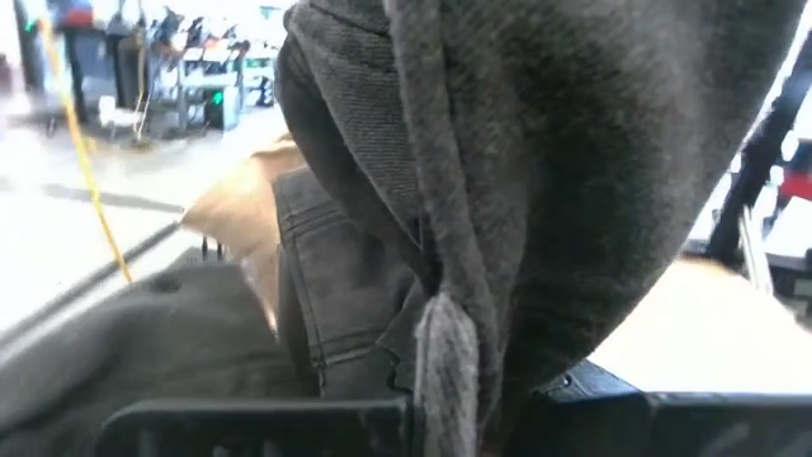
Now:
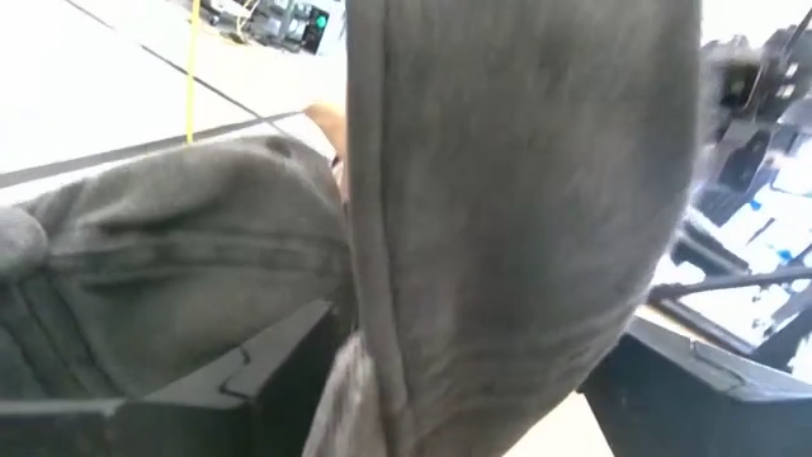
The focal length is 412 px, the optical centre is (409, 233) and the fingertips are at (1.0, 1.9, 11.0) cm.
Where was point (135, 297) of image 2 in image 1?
out of view
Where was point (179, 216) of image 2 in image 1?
[65, 396]
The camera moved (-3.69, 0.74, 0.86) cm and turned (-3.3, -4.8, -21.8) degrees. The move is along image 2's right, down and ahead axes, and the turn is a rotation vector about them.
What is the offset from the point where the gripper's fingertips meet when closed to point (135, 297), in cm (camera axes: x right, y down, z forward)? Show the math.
In image 1: out of view, so can't triangulate
Depth by eye ≈ 12.5 cm
Right of the camera = (x − centre x) × depth ÷ focal length = (135 − 409) × 12.5 ÷ 412 = -8.3 cm
Down from the camera = (y − centre y) × depth ÷ focal length = (297 − 233) × 12.5 ÷ 412 = 1.9 cm
Offset = (right, down, depth) − fingertips = (-8.3, 1.9, 12.5) − (1.0, 1.9, 11.0) = (-9.3, 0.0, 1.5) cm
Is that point where the fingertips would close? no
